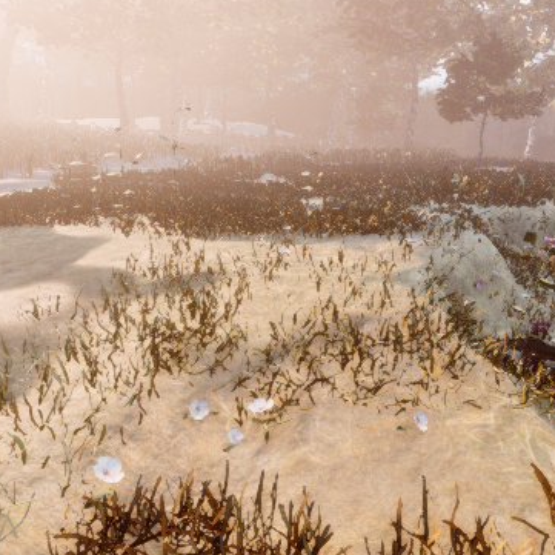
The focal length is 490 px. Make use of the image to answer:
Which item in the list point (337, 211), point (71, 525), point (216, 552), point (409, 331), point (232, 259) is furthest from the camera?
point (337, 211)

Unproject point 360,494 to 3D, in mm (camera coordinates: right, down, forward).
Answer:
(735, 1831, 4513)

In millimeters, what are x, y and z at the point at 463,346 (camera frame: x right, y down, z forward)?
(2292, 812, 6069)

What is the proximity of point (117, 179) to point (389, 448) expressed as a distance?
19.2 metres

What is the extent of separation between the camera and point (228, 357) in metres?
5.94

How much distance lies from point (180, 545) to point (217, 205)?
9942 millimetres

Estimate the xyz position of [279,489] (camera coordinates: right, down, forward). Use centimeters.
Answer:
(3, 181, 461)

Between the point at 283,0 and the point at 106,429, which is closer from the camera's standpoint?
the point at 106,429

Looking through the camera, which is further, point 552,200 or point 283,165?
point 283,165

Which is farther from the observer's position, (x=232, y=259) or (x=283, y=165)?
(x=283, y=165)

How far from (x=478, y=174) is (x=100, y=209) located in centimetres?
1862

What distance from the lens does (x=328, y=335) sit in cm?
611

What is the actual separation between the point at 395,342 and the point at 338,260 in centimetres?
286

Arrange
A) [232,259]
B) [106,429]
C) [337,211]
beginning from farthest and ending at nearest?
[337,211], [232,259], [106,429]

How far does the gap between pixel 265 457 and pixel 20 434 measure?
2.22 meters

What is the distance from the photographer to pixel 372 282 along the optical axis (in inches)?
306

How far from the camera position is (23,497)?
4.21 metres

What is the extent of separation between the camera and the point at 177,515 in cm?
411

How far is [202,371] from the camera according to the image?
5410 mm

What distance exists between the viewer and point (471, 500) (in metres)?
4.22

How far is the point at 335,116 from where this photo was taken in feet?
231

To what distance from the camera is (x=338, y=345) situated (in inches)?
242

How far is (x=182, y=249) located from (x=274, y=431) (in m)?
5.31
